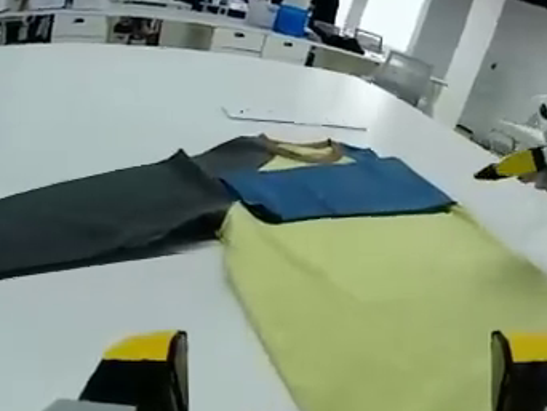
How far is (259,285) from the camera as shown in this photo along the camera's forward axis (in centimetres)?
24.3

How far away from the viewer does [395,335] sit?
22.4 centimetres

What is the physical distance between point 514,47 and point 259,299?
551.0cm

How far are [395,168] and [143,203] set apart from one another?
0.366 metres

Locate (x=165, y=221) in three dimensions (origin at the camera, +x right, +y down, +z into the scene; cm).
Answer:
(-9.3, 1.4, 27.7)

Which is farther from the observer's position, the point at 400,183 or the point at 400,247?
the point at 400,183

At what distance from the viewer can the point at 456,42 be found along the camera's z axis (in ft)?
11.294

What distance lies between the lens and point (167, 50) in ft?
2.975

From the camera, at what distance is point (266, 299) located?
0.233m

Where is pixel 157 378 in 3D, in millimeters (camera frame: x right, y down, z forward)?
(-34, 47, 80)

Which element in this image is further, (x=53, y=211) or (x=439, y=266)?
(x=439, y=266)

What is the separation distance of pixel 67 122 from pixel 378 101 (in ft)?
2.765

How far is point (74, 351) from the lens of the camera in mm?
163

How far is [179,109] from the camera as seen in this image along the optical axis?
1.700 feet

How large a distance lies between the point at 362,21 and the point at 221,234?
6358 mm

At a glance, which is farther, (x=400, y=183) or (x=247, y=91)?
(x=247, y=91)

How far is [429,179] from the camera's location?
505 millimetres

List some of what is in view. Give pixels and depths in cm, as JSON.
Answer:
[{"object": "blue bin", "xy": [288, 19], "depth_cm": 243.6}]
